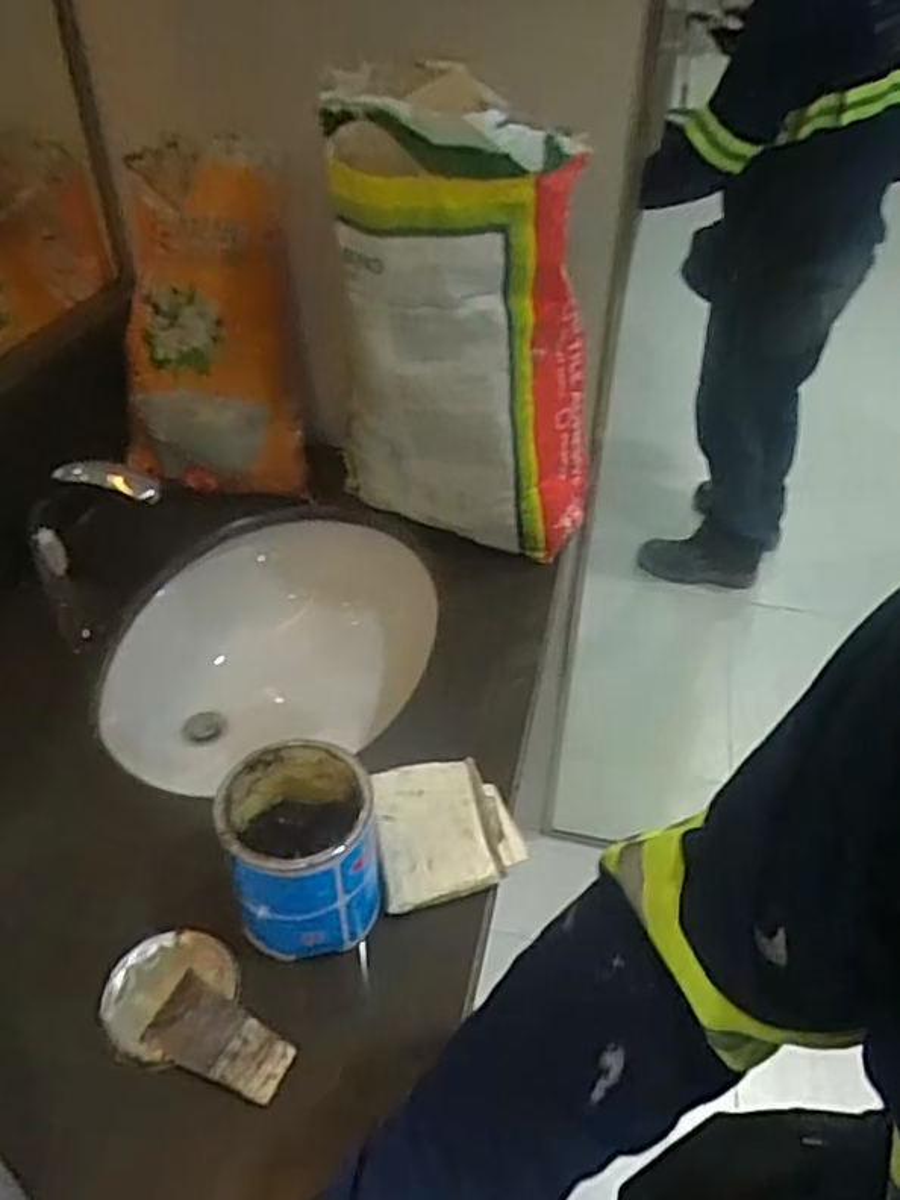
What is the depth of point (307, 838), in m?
0.57
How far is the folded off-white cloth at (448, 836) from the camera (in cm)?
70.9
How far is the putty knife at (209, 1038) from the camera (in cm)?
58.3
